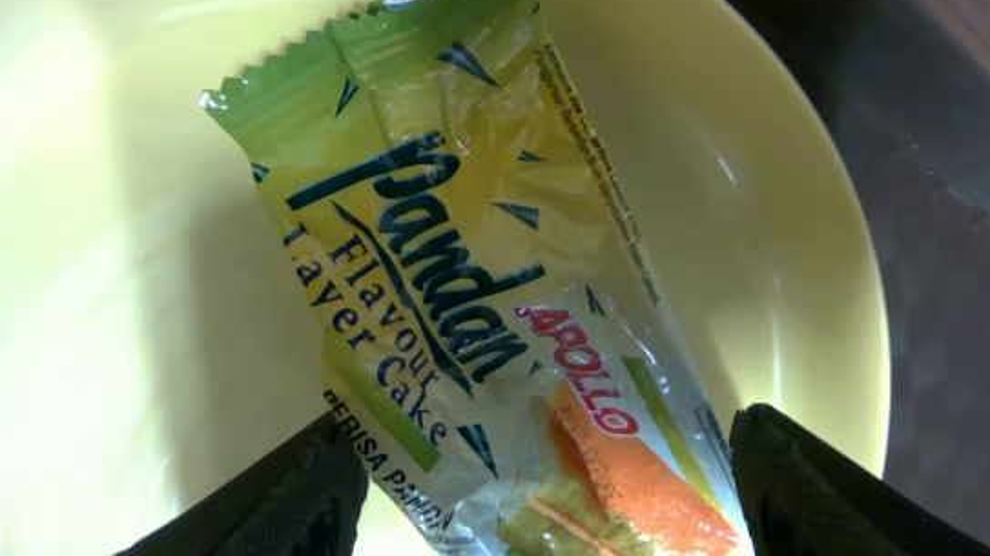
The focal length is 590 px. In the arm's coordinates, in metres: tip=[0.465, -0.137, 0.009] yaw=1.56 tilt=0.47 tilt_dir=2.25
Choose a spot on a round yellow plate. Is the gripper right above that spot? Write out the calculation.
Round yellow plate: pixel (135, 327)
Where the gripper would land: (535, 434)
Error right in the picture: about -0.057 m
Error up in the picture: about 0.020 m
Picture right, in the arm's axes = (cos(yaw), sin(yaw)) = (cos(1.56), sin(1.56)) = (0.011, 1.000)
Picture up, in the arm's axes = (-sin(yaw), cos(yaw)) = (-1.000, 0.011)
Move = error right * picture right + error up * picture up = -0.057 * (0.011, 1.000) + 0.020 * (-1.000, 0.011) = (-0.021, -0.057) m
Target = tip + move = (0.465, -0.137) + (-0.021, -0.057) = (0.444, -0.194) m
Distance to move = sqrt((-0.021)^2 + (-0.057)^2) = 0.061 m
Lined up (within 0.02 m)? 0.061 >= 0.02, so no
